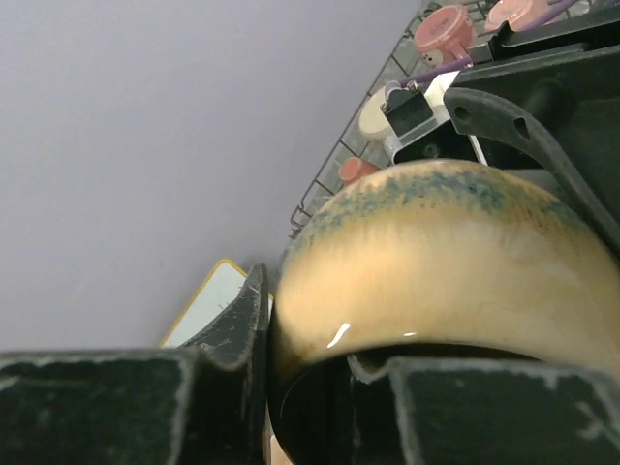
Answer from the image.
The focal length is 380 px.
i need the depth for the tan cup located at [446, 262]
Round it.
~8 cm

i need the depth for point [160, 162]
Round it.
~62 cm

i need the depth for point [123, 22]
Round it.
~55 cm

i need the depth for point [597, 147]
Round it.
~12 cm

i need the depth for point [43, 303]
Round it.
~57 cm

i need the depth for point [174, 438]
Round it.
~3 cm

